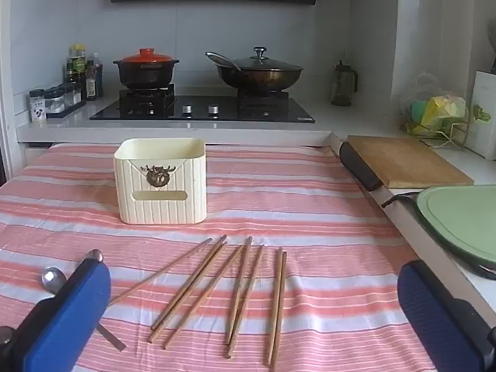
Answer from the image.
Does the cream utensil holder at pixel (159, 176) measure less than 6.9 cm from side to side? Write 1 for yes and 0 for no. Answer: 0
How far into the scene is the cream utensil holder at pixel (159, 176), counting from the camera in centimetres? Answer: The camera's distance to the cream utensil holder at pixel (159, 176) comes out to 57.2 cm.
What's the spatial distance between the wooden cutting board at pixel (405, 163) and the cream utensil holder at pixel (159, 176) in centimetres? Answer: The real-world distance between the wooden cutting board at pixel (405, 163) and the cream utensil holder at pixel (159, 176) is approximately 52.9 cm.
